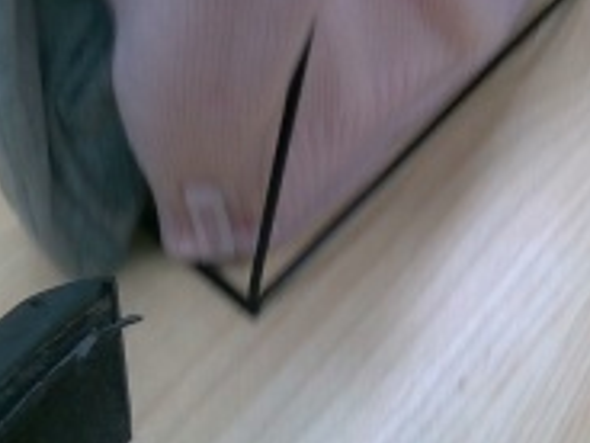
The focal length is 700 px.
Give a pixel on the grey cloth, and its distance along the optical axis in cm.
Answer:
(14, 75), 16.9 cm

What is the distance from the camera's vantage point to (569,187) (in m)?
0.226

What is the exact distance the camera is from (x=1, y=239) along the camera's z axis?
0.808 ft

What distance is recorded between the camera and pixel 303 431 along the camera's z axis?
0.195m

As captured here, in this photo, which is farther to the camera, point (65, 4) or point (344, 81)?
point (344, 81)

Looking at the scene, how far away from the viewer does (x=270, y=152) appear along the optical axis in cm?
19.4

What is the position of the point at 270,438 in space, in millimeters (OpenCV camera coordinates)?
(-7, 62, 196)

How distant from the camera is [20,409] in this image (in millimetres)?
71

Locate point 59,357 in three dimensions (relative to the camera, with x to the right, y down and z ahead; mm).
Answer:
(-27, 16, 81)

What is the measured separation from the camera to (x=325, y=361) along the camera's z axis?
8.11 inches

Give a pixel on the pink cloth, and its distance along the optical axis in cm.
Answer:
[306,20], 16.4 cm

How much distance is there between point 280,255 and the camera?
0.746ft

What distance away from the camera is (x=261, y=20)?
0.515ft

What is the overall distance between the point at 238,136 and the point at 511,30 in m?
0.134

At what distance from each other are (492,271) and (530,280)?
0.012 m

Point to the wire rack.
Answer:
(270, 187)

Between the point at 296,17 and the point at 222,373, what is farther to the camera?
the point at 222,373

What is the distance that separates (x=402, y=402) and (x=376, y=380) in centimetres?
1.0
